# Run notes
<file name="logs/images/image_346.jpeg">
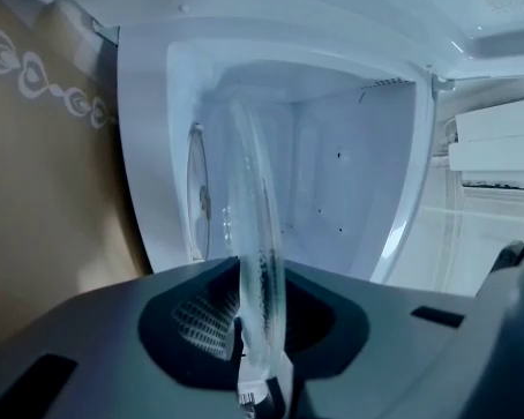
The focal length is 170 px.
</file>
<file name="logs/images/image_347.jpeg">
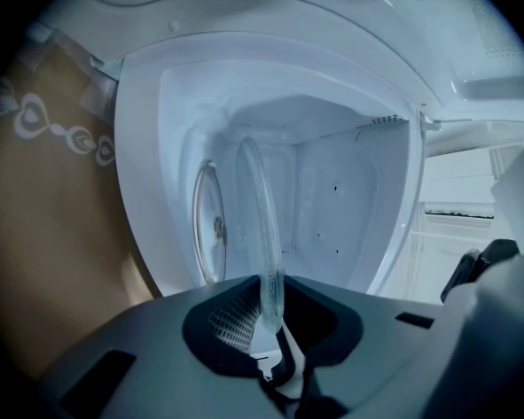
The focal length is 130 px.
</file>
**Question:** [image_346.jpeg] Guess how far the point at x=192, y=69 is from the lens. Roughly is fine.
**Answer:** 3 inches.

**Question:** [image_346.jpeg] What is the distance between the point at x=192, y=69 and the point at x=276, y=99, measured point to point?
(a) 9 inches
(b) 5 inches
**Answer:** (a)

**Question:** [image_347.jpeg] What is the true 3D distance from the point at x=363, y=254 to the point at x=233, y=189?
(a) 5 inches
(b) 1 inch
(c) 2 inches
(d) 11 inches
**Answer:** (d)

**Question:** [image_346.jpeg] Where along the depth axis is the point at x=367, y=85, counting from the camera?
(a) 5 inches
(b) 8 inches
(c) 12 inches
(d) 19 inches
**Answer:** (a)

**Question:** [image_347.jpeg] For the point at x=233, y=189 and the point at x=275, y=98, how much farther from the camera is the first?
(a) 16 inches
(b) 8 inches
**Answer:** (b)

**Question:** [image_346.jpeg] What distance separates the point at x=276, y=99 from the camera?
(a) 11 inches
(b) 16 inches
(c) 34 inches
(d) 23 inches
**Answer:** (a)

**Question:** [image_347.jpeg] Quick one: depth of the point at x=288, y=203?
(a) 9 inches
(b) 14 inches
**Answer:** (b)

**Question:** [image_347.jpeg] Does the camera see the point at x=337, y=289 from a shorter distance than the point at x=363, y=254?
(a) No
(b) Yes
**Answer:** (b)

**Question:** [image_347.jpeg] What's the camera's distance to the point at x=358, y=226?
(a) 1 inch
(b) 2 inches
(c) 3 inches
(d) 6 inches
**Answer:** (d)

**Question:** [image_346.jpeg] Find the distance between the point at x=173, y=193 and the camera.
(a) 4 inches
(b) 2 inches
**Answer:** (a)

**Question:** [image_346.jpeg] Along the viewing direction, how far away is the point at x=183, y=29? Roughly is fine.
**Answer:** 2 inches.

